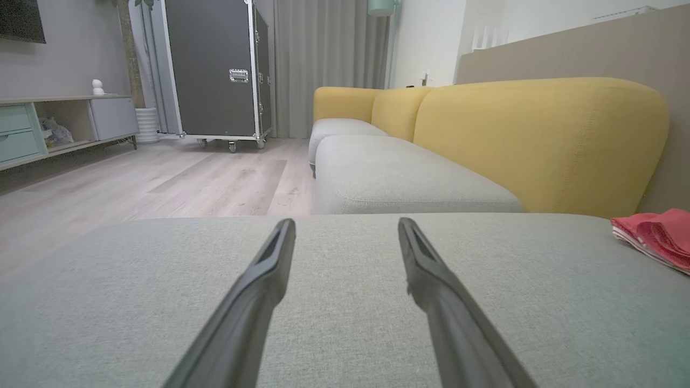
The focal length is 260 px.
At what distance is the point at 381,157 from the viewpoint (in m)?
0.950

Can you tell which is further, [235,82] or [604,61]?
[235,82]

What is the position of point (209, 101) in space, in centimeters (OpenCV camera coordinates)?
(-119.8, -92.3, 229.4)

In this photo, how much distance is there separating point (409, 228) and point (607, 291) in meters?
0.351

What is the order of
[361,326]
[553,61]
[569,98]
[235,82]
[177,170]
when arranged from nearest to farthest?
[361,326]
[569,98]
[553,61]
[177,170]
[235,82]

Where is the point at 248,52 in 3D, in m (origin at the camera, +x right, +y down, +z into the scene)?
(-0.813, -1.296, 2.187)

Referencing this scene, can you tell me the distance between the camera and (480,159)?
987mm

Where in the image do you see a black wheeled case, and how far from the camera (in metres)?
(216, 69), 2.206 metres

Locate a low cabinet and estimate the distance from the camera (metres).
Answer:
[59, 127], 1.783 metres

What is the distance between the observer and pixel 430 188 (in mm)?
708

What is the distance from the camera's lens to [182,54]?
212.9cm

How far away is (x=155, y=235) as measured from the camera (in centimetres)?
37.6

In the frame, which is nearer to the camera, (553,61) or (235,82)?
(553,61)

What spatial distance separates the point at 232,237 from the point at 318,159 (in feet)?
3.230

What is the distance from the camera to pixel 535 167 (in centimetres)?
74.2

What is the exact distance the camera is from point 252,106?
2.360 metres

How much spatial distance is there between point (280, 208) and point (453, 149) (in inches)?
34.88

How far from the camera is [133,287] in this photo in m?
0.266

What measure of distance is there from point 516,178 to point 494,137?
191mm
